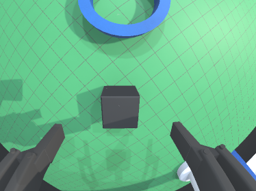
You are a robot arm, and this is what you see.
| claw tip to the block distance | 1.3 inches |
